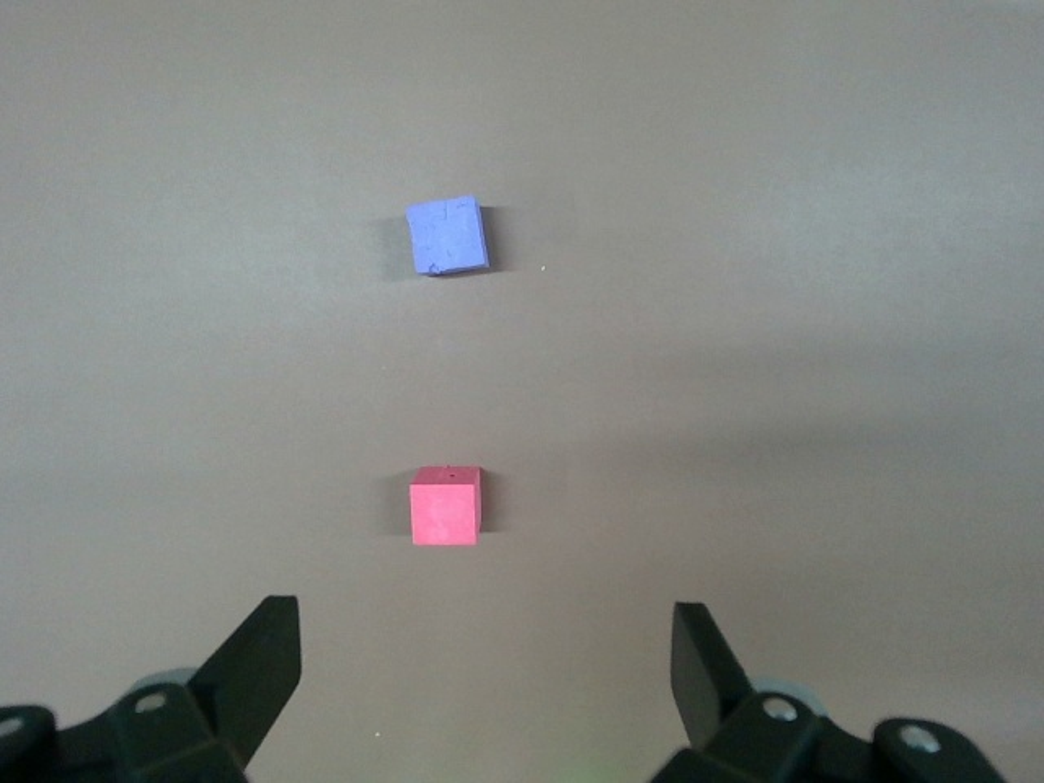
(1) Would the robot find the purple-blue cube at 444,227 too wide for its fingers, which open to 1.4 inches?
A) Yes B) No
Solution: A) Yes
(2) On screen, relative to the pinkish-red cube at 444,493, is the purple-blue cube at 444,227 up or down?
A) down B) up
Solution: B) up
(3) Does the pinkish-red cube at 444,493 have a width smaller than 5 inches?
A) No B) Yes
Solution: B) Yes
